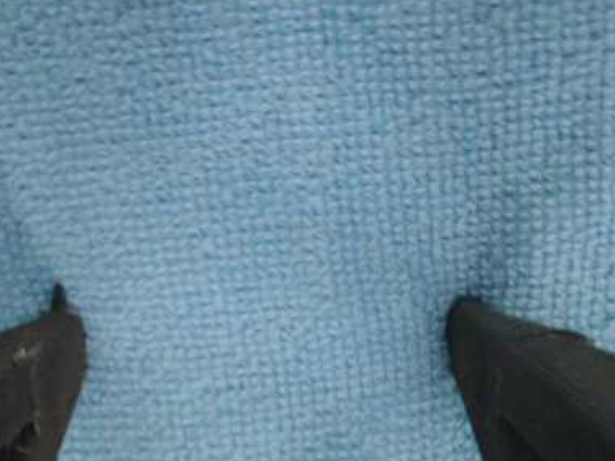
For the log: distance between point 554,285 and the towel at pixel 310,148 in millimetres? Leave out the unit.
43
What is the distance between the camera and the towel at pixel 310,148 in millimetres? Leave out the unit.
156
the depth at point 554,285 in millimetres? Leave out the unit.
159
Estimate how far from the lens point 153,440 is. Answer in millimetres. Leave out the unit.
163
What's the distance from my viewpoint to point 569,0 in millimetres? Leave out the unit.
151
